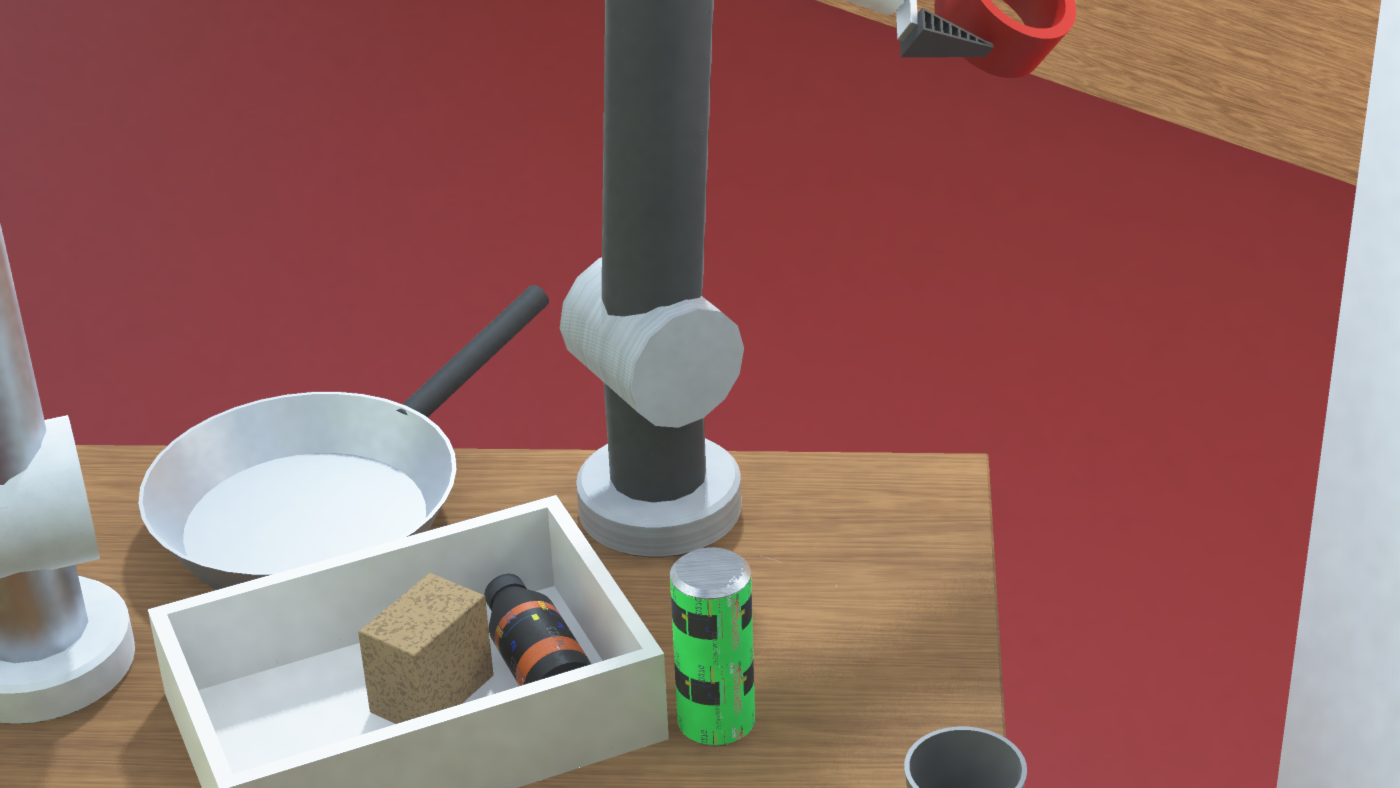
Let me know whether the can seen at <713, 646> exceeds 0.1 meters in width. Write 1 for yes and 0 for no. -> 0
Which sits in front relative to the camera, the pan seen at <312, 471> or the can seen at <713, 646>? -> The can.
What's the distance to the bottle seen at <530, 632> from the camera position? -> 1.63 meters.
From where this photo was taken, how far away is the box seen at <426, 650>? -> 1.59 meters.
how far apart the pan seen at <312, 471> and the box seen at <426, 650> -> 0.34 meters.
